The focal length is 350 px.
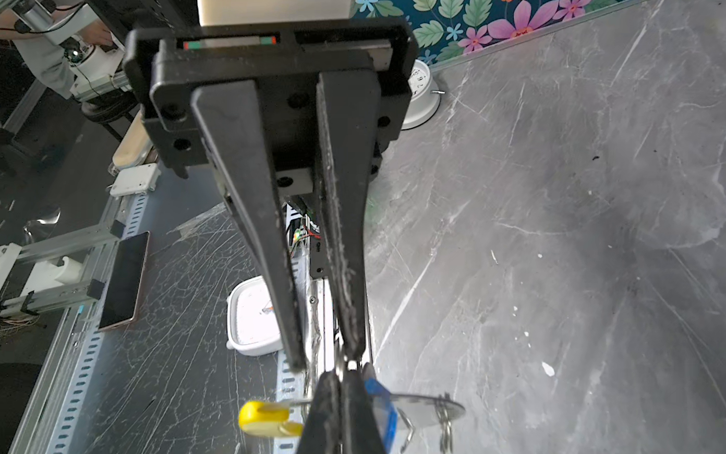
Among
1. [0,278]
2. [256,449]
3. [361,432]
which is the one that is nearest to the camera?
[361,432]

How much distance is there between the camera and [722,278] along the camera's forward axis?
39.1 centimetres

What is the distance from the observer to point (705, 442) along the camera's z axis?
346mm

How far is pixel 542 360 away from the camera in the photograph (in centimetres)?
40.5

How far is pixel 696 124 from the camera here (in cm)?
46.4

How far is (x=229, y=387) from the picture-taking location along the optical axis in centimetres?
48.6

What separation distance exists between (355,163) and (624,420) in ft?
1.317

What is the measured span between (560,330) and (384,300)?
0.650ft

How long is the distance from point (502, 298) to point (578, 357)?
0.087m

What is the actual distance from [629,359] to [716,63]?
0.411m

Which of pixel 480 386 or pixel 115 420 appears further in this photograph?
pixel 115 420

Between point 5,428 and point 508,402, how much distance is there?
836 millimetres

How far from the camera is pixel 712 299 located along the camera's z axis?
1.266ft

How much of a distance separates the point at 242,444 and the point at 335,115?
1.525ft

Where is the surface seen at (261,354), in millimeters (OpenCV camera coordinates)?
(-140, 160, 491)

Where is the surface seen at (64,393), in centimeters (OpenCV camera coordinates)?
(-48.0, 24.6, 56.1)

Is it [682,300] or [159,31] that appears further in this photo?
[682,300]

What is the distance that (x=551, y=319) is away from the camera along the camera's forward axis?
0.419 metres

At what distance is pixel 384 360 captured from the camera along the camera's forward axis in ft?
1.477

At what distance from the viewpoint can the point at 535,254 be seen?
453 mm

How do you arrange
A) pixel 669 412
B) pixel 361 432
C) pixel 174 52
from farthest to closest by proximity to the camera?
pixel 669 412 > pixel 174 52 > pixel 361 432

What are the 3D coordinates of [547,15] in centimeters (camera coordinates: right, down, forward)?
(35.0, -37.9, 65.9)

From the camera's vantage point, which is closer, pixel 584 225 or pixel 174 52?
pixel 174 52
